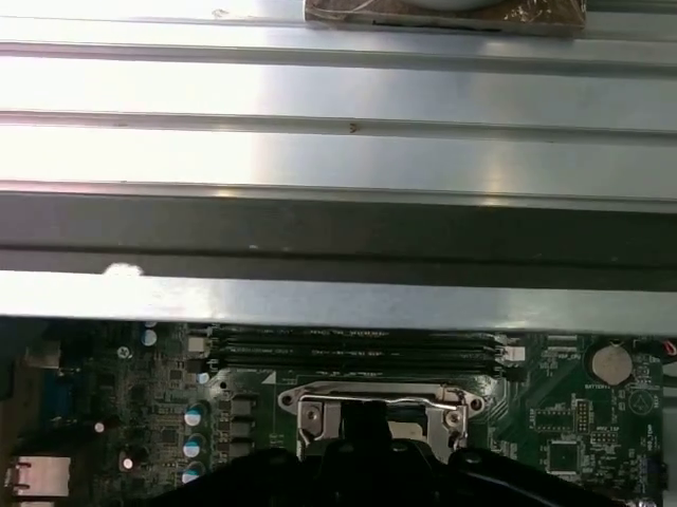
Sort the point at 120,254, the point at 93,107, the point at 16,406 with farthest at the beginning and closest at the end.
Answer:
the point at 93,107 > the point at 16,406 > the point at 120,254

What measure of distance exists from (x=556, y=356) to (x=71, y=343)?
0.23 meters

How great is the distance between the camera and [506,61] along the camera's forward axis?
24.2cm

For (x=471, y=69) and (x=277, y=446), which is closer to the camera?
(x=277, y=446)

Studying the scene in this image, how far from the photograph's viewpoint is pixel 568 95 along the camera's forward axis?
0.24 meters

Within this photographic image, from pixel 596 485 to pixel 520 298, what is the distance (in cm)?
20.9

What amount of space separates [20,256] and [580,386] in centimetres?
23.5

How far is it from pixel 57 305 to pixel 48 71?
0.24 meters

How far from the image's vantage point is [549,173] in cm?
24.0

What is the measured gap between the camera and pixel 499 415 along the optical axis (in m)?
0.21

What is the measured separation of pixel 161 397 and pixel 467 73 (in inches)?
9.53

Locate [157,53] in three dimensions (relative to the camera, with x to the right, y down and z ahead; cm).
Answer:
(-10.2, -11.7, 23.7)

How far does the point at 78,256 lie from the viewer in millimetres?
62

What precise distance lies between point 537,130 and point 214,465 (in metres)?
0.25

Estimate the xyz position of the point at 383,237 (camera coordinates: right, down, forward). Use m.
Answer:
(0.007, -0.003, 0.062)

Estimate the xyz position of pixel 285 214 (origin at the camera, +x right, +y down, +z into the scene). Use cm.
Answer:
(-0.7, -0.6, 6.1)

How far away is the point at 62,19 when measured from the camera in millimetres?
236

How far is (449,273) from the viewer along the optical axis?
0.06 m

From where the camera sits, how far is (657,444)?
21.0 centimetres

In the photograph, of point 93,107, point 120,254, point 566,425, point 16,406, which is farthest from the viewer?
point 93,107

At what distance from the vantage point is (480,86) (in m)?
0.24

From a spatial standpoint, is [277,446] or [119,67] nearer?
[277,446]
